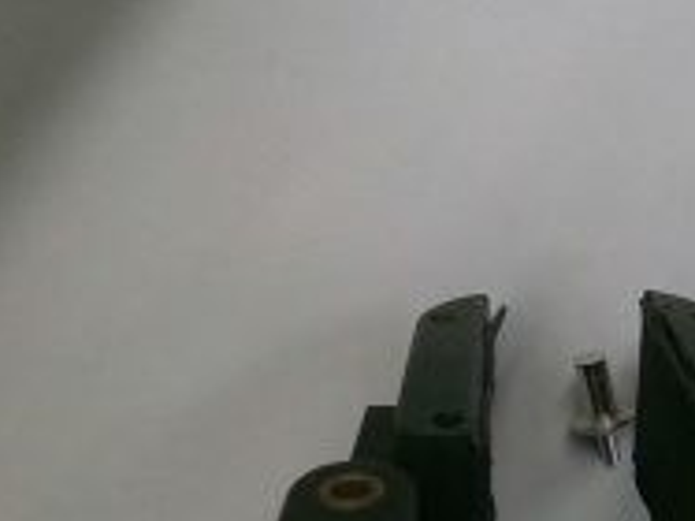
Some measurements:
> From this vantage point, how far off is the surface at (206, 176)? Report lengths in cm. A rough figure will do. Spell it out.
Thirteen centimetres.
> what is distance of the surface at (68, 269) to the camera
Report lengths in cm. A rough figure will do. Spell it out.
Thirteen centimetres.
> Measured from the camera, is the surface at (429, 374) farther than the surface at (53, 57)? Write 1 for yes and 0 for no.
0
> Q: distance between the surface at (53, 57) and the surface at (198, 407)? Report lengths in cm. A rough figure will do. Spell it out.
Six centimetres.
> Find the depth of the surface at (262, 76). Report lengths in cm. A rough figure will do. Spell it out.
Fourteen centimetres.
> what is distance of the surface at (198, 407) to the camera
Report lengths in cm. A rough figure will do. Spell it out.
Twelve centimetres.
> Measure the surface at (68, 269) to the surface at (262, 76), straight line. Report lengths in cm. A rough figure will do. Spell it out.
Four centimetres.
